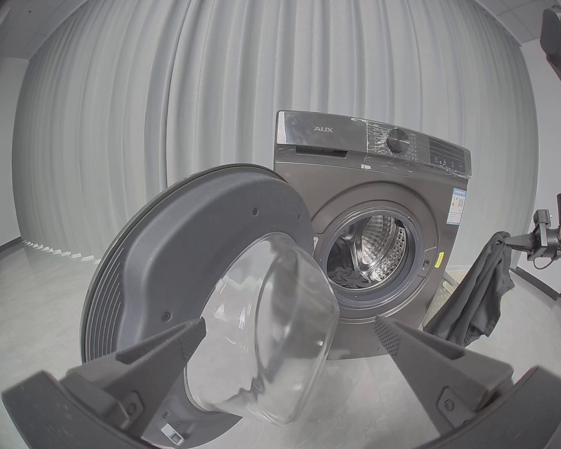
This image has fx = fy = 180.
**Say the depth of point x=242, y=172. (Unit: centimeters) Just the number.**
19.0

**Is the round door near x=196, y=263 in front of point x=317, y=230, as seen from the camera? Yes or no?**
Yes.

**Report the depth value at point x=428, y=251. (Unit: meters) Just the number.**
0.458

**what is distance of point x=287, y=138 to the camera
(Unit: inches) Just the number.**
15.3

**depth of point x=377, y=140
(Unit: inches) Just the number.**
14.8

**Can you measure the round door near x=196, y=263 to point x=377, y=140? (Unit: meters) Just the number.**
0.451

